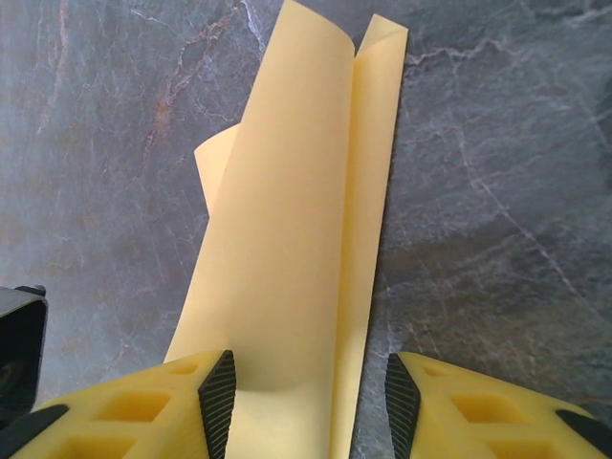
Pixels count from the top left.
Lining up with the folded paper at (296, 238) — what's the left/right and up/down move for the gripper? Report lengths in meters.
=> 0.004 to the left; 0.028 up
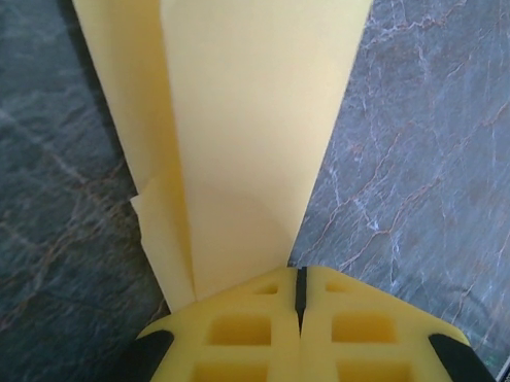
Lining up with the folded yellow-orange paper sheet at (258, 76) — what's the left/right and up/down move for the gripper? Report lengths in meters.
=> 0.007 to the left; 0.051 up
